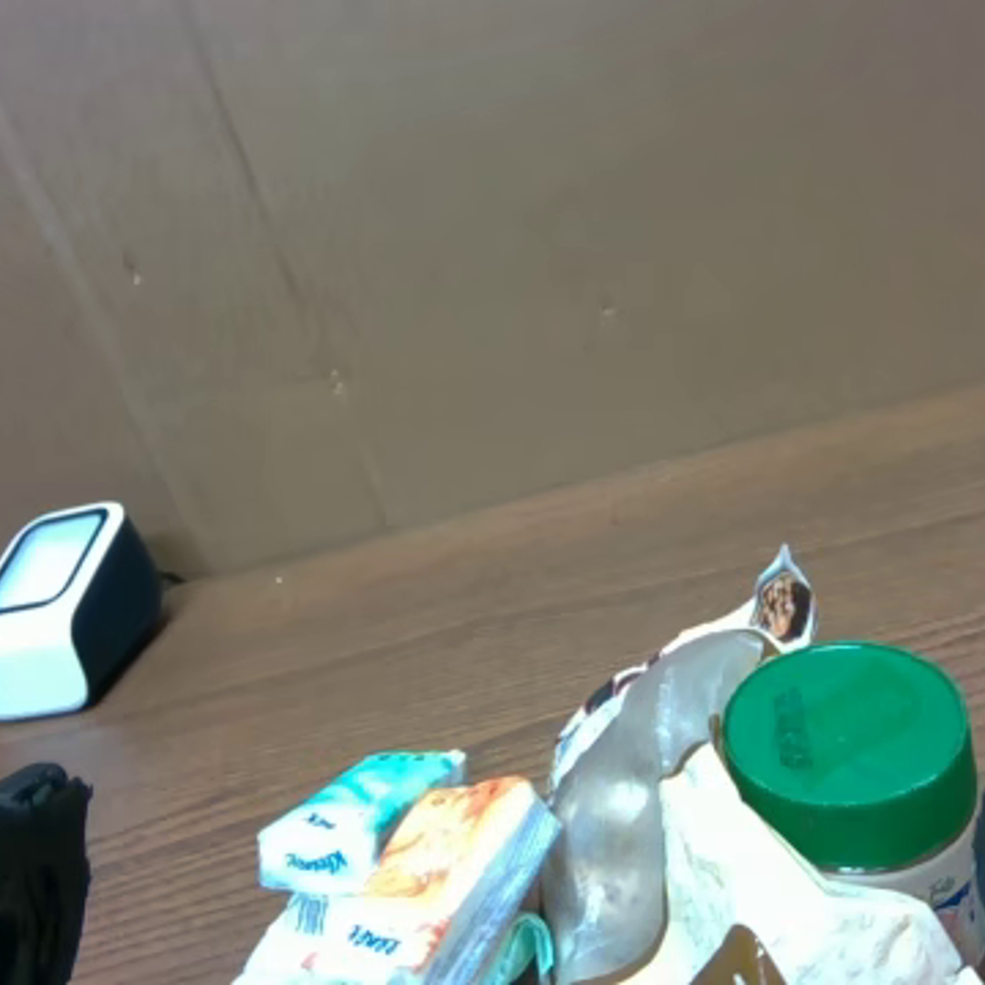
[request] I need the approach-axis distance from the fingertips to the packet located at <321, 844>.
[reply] 6.2 inches
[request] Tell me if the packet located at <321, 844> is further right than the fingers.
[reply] nope
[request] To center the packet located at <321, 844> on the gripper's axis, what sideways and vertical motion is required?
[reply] left by 3.2 inches, down by 6.7 inches
